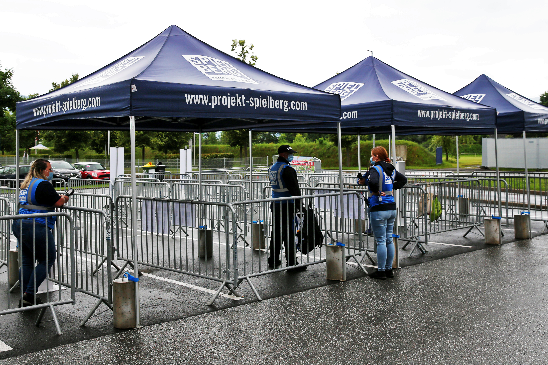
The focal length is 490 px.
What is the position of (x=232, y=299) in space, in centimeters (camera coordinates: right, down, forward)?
(-54, 151, 638)

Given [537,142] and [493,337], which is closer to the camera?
[493,337]

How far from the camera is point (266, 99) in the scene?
22.5ft

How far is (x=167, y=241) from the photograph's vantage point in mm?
9641

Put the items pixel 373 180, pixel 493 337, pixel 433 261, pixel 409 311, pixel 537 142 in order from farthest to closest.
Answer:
1. pixel 537 142
2. pixel 433 261
3. pixel 373 180
4. pixel 409 311
5. pixel 493 337

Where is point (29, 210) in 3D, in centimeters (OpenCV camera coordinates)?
(-292, 33, 589)

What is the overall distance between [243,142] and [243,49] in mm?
7380

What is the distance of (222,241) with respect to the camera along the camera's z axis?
11.1 metres

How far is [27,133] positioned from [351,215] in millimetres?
52464

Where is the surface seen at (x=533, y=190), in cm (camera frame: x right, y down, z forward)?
(920, 27, 1753)

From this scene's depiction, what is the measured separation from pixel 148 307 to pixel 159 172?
15289 millimetres

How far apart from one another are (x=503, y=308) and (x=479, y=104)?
650 centimetres

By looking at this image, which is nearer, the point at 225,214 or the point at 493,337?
the point at 493,337

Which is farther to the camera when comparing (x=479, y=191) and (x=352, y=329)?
(x=479, y=191)

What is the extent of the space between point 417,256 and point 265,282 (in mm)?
3260

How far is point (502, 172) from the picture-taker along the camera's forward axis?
14.0 metres

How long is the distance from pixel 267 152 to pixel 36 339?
55.0 metres

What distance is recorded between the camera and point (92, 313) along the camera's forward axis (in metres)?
5.44

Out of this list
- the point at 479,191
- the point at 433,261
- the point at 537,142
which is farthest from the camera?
the point at 537,142

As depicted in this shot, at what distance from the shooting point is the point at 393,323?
5.39 meters

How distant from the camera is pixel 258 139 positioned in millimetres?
69062

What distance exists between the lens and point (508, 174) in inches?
873

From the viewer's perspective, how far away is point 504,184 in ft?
48.3
